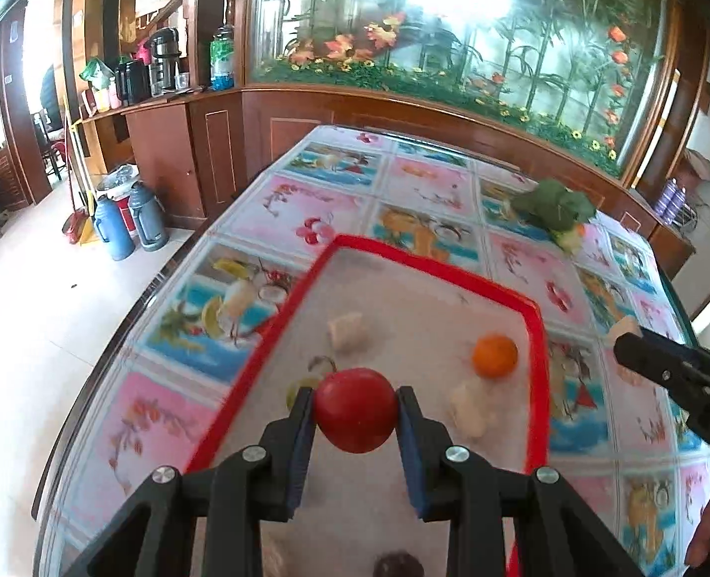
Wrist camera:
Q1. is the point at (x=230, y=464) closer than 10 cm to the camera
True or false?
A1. true

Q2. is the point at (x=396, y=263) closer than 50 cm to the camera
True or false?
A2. true

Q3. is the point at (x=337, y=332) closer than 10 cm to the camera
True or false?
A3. false

